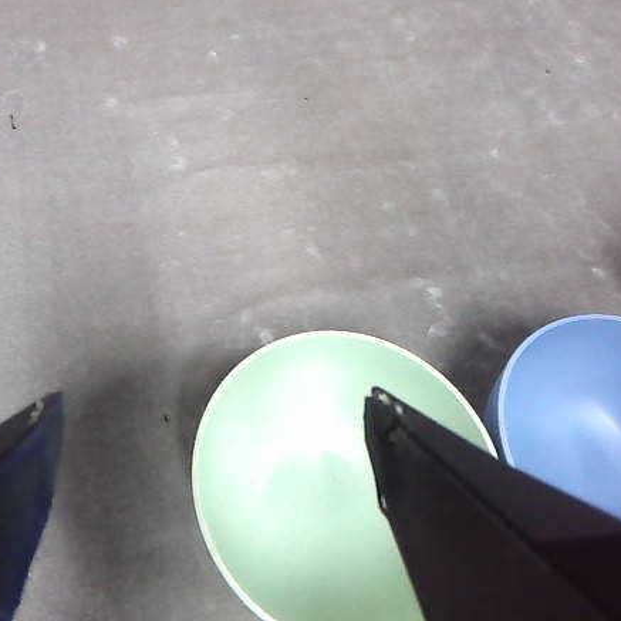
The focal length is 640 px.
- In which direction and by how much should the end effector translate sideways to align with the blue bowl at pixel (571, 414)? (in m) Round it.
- Right: 0.22 meters
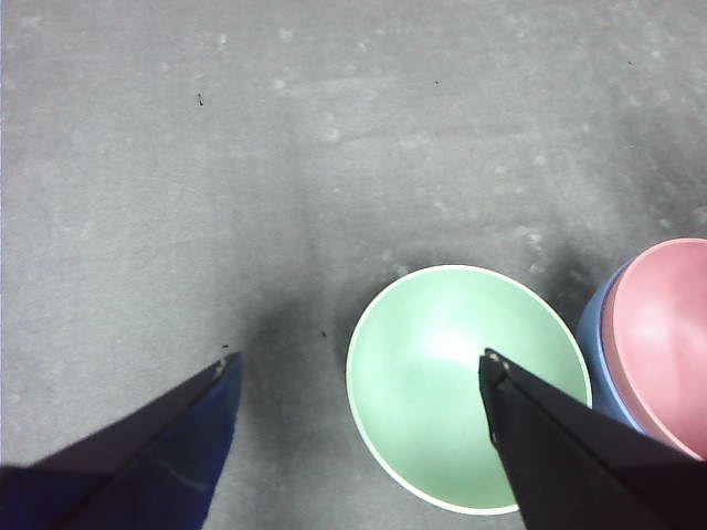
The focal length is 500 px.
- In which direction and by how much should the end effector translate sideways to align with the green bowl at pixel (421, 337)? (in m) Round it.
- Right: 0.04 meters
